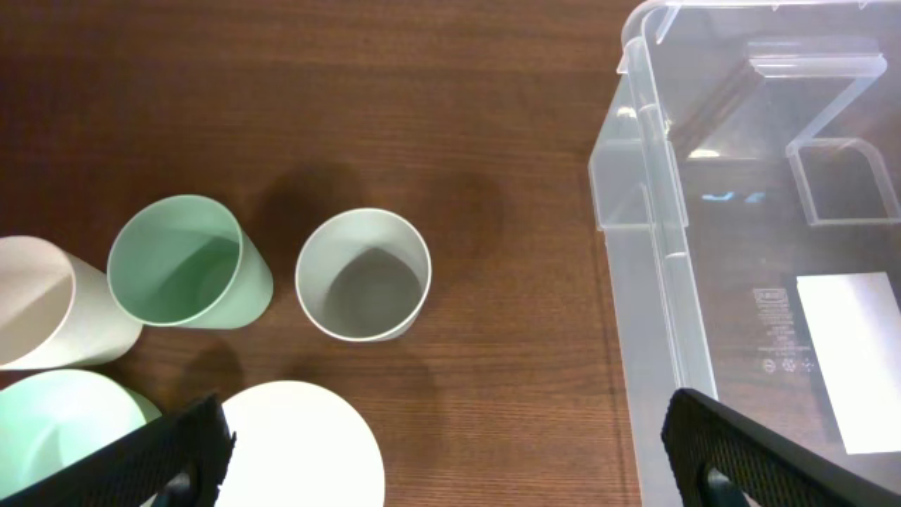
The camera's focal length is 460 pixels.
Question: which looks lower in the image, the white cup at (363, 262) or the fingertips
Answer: In the image, the fingertips appear lower than the white cup at (363, 262).

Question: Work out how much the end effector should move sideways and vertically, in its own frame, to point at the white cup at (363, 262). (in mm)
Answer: To line the gripper up with the white cup at (363, 262) in its own frame, it should move 65 mm left and 81 mm down.

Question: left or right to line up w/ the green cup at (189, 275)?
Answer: Confirmed: left.

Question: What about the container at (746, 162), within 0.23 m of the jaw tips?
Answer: no

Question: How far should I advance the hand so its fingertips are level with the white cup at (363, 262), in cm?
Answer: 22.8 cm ahead.

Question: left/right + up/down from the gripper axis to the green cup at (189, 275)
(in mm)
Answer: Move the gripper 187 mm left and 83 mm down.

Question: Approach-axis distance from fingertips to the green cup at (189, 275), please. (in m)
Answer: It's 0.212 m.

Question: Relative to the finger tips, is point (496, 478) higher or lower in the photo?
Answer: In the photo, point (496, 478) appears lower than the finger tips.

